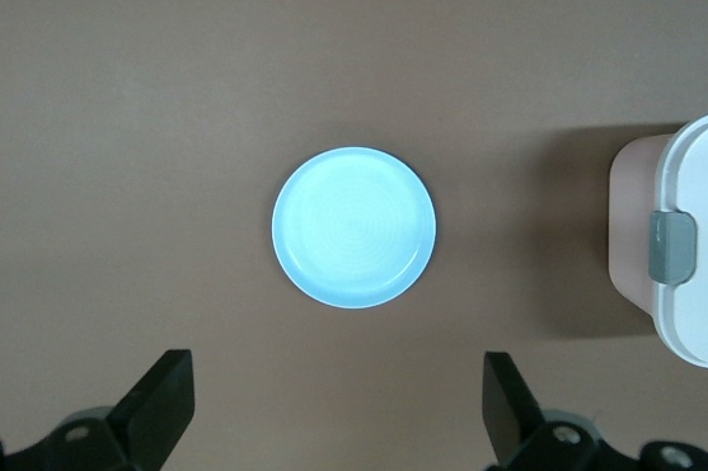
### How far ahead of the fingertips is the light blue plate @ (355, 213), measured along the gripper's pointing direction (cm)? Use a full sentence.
Moving straight along its axis, the tool tip reaches the level of the light blue plate @ (355, 213) after 40.8 cm.

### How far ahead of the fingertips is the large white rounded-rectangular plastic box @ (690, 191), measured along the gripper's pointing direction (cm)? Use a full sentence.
Moving straight along its axis, the tool tip reaches the level of the large white rounded-rectangular plastic box @ (690, 191) after 26.9 cm.

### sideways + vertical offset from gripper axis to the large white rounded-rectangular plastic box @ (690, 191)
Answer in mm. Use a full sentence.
Aligning the claw with the large white rounded-rectangular plastic box @ (690, 191) in the gripper frame takes 292 mm to the right and 41 mm up.

